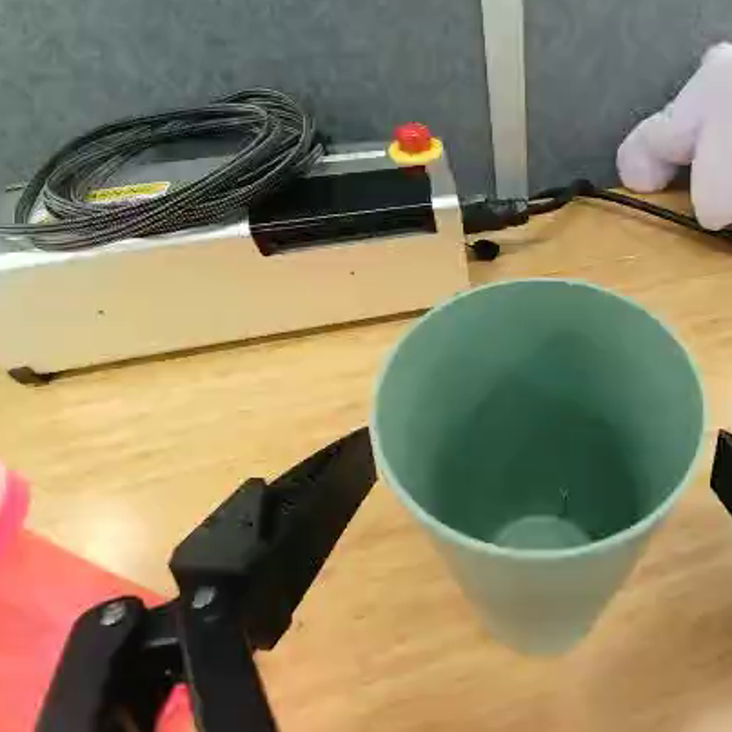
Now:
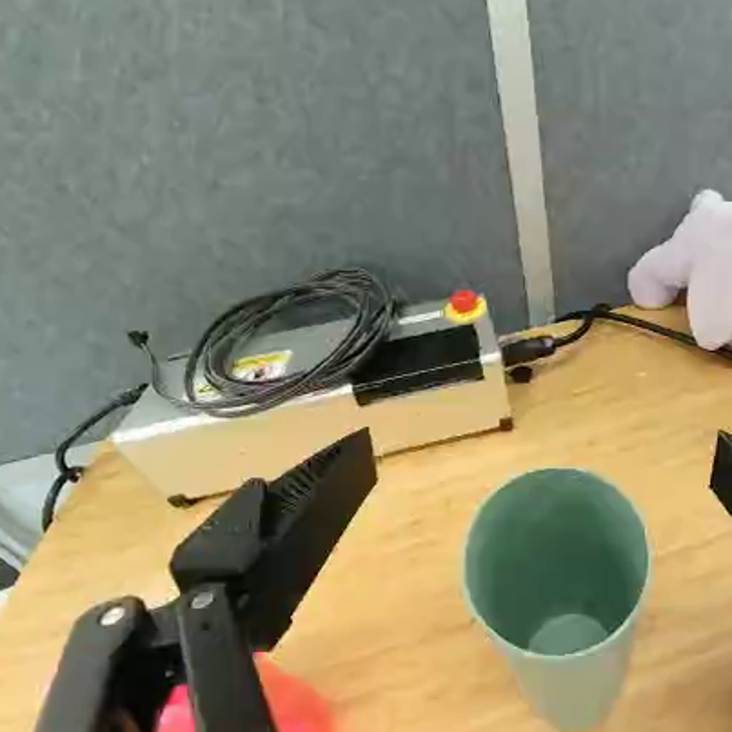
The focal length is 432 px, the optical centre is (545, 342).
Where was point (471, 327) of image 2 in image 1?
[422, 169]
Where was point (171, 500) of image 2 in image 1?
[14, 374]
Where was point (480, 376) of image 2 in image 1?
[431, 228]
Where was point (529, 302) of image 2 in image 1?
[496, 169]
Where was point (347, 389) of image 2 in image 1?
[243, 229]
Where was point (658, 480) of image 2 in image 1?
hidden
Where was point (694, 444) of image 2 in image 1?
[692, 331]
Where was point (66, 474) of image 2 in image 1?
out of view
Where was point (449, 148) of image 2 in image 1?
out of view
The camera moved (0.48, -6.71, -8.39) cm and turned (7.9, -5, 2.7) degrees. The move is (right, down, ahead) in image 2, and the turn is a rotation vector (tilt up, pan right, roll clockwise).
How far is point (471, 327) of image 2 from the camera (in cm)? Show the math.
In image 1: (422, 169)
Lens distortion: small
With the camera's turn undone = (422, 169) rotated by (-7.9, 5, -2.7) degrees = (460, 242)
Disparity in y = 242 - 327 = -85 px
Pixels from centre = 242 - 342 = -100 px
Depth = (focal length × move down - pixels from centre × move ahead) / disparity = (432 × (-6.71) - (-100) × (-8.39)) / (-85) = (-2898.72 - 839) / (-85) = -3737.72 / (-85) = 44.0 cm
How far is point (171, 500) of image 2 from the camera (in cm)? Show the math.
In image 1: (14, 374)
Lens distortion: too large to triangulate
Depth by eye ≈ 39.7 cm
